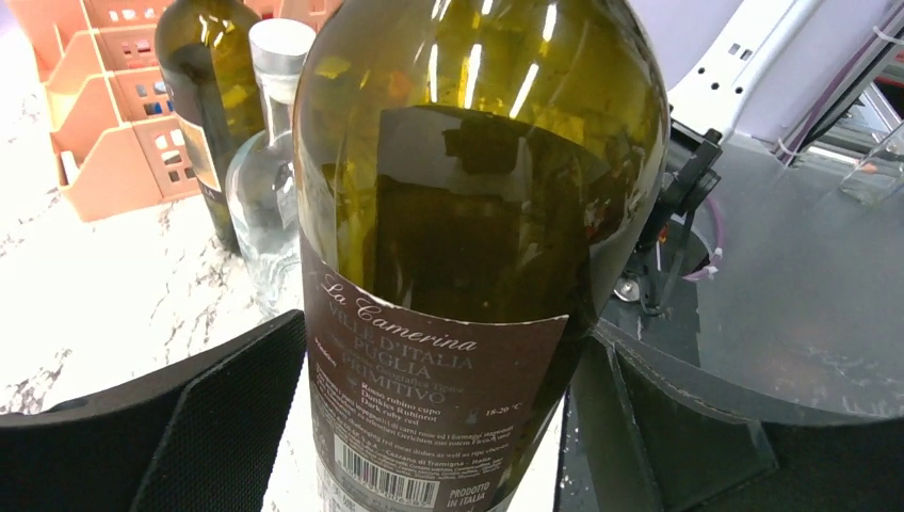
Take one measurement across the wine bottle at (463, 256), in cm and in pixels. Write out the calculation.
Physical size ~ 6.9 cm
Opposite edges: (302, 256), (628, 256)
Apparent size = 628 - 302 = 326 px
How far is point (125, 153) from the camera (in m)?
0.388
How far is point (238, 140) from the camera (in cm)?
31.8
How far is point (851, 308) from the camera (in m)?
0.514
